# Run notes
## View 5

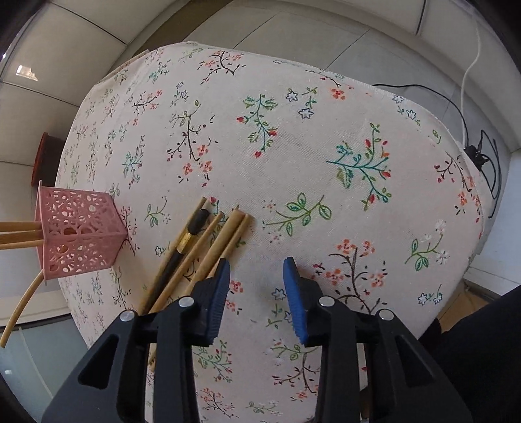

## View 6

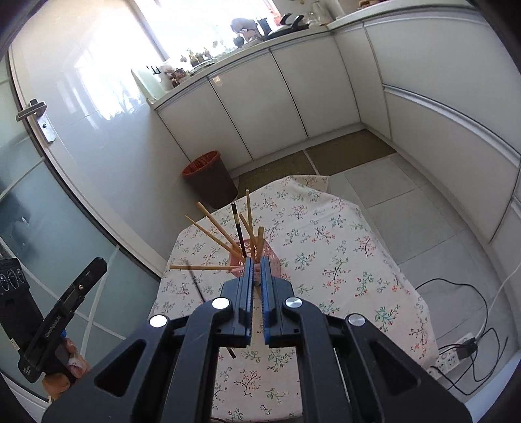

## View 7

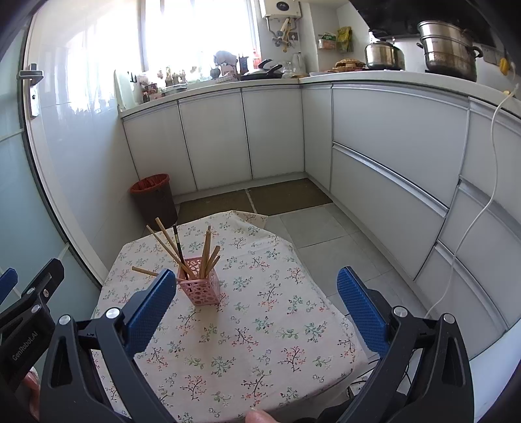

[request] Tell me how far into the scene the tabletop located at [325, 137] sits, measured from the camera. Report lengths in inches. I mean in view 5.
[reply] 4.8 inches
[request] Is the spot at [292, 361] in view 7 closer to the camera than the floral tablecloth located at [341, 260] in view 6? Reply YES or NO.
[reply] YES
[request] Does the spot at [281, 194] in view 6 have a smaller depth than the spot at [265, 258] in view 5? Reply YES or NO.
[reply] NO
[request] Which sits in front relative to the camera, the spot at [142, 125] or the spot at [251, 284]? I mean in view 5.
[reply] the spot at [251, 284]
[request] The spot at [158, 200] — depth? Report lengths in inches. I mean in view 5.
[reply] 6.6 inches
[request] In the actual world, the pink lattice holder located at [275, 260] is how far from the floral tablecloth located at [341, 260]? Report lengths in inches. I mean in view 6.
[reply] 5.7 inches
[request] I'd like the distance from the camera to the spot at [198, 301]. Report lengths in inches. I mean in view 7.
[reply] 17.0 inches
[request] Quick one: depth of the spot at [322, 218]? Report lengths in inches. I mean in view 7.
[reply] 43.7 inches
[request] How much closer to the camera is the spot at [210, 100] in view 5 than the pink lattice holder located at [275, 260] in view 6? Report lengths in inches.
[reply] 11.2 inches
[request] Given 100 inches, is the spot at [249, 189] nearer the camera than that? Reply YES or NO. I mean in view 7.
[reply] YES
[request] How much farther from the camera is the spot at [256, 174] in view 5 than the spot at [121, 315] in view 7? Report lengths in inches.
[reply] 3.0 inches
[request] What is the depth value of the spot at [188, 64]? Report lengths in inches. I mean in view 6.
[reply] 51.2 inches
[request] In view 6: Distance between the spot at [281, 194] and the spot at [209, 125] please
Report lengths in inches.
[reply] 32.7 inches
